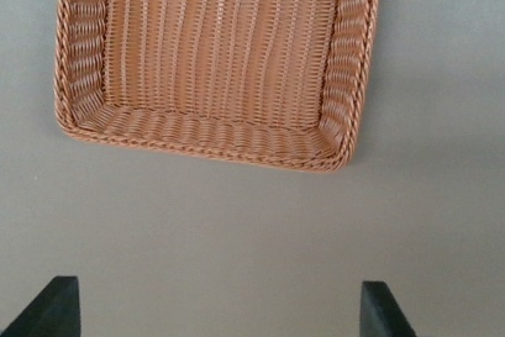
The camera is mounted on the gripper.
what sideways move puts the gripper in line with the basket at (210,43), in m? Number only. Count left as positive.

0.039

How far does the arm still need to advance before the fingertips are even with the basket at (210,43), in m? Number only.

0.430

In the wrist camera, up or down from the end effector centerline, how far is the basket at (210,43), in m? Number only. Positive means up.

0.125

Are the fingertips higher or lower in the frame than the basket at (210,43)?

lower

